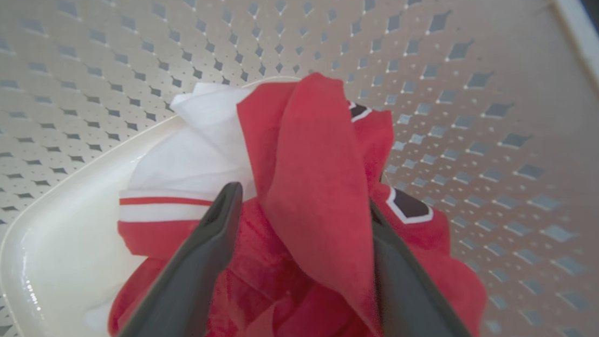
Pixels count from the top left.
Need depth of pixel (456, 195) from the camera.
Approx. 12.2 cm.

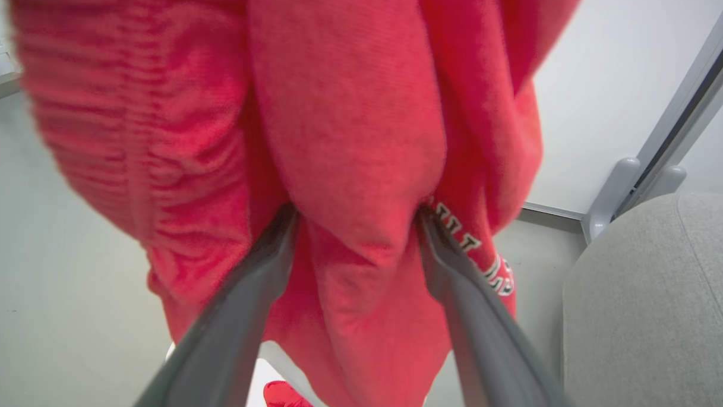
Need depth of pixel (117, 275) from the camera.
Approx. 66.4 cm.

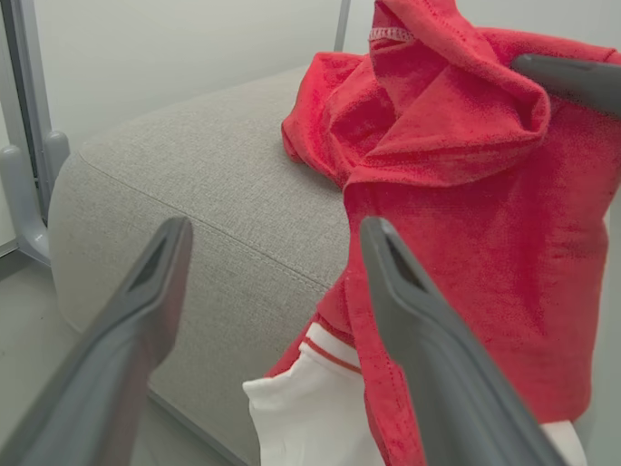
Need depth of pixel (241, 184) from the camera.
Approx. 39.7 cm.

